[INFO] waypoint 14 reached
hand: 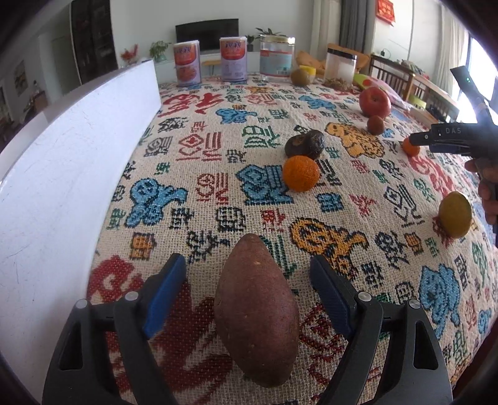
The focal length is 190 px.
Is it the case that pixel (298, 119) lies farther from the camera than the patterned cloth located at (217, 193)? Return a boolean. true
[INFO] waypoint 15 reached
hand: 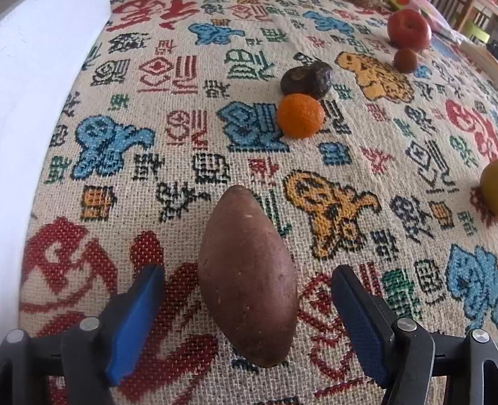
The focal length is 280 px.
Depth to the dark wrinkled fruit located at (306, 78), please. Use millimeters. 189
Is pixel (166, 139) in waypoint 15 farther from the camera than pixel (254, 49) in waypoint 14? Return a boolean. false
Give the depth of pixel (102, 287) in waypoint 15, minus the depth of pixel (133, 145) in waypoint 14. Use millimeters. -83
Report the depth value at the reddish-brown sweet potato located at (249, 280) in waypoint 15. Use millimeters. 95
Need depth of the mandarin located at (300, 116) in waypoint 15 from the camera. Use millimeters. 169
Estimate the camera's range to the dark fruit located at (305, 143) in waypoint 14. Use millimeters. 168
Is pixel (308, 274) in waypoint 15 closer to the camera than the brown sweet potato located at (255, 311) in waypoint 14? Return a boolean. false
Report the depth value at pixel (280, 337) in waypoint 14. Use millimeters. 65
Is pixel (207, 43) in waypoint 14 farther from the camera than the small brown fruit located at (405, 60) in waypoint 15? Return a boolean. true
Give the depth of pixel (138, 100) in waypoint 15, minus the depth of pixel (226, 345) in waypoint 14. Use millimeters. 119
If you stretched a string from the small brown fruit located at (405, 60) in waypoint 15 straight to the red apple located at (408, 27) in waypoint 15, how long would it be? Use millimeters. 83
